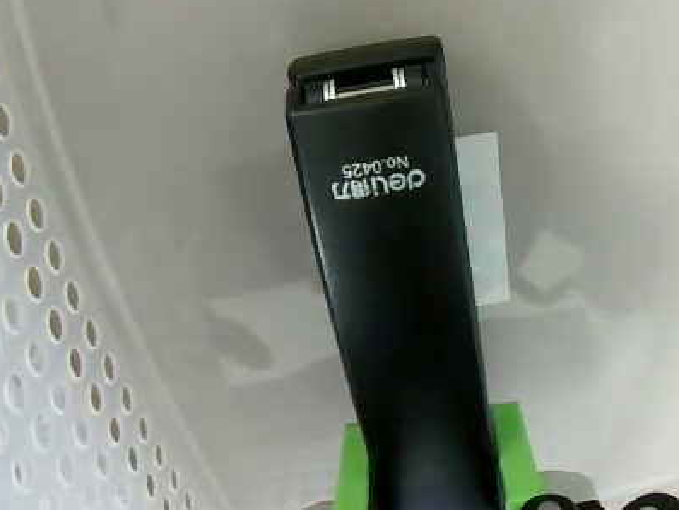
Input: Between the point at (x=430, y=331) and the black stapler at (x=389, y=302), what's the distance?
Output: 1.0 centimeters
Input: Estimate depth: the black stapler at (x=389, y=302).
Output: 11.2 centimeters
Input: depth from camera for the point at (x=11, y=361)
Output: 12.3 centimeters
